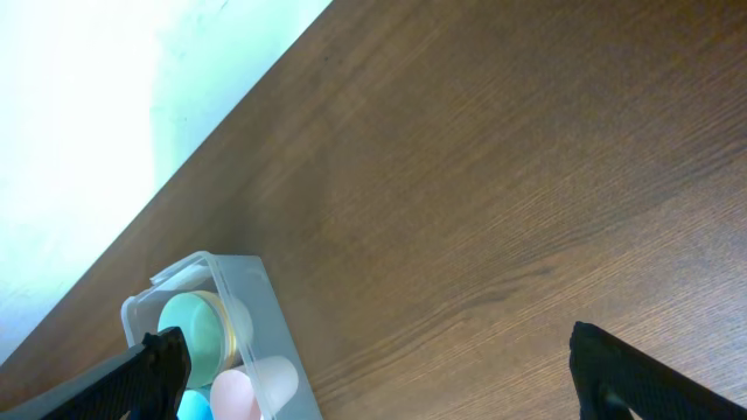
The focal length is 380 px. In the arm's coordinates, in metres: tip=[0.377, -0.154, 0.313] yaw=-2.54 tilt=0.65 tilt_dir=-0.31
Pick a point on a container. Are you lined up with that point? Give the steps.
Container: at (229, 275)
Going straight down, the gripper lands at: (506, 264)
Offset right in the picture ≈ -0.306 m
Offset up in the picture ≈ -0.020 m
Picture right, in the arm's axes = (cos(yaw), sin(yaw)) = (cos(-2.54), sin(-2.54)) = (-0.824, -0.566)
Picture up, in the arm's axes = (-sin(yaw), cos(yaw)) = (0.566, -0.824)
Move = offset right × picture right + offset up × picture up = -0.306 × (-0.824, -0.566) + (-0.020) × (0.566, -0.824) = (0.241, 0.190) m
New position = tip + move = (0.377, -0.154) + (0.241, 0.190) = (0.618, 0.036) m
Length of the move = √(0.241² + 0.190²) = 0.307 m
Lined up (within 0.02 m)? 0.307 ≥ 0.02, so no
